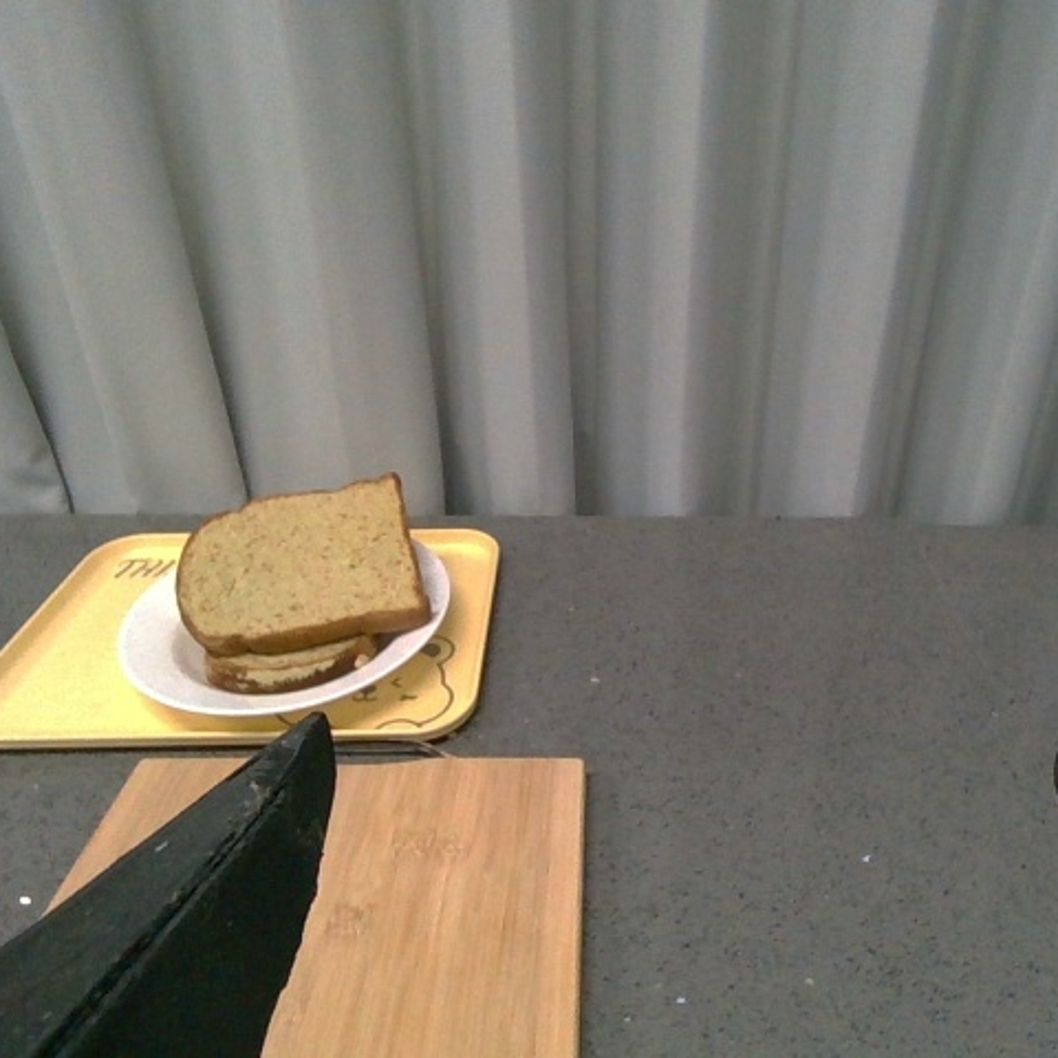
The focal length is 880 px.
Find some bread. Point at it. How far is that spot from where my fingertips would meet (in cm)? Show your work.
Where the fingertips would meet: pixel (674, 736), depth ≈ 10.0 cm
Bread: pixel (292, 571), depth ≈ 51.4 cm
Forward = object depth - fingertip depth = 51.4 - 10.0 = 41.4 cm
Right of the fingertips ≈ -19.1 cm
Down from the fingertips ≈ -0.3 cm
Total distance = √(forward² + right² + down²) = √(41.4² + (-19.1)² + (-0.3)²) = 45.6 cm
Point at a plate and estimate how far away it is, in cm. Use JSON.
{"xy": [159, 660], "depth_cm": 51.9}
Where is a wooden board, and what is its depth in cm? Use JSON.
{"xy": [439, 948], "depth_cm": 36.8}
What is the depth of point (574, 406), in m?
0.720
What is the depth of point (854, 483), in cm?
72.2
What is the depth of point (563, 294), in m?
0.662
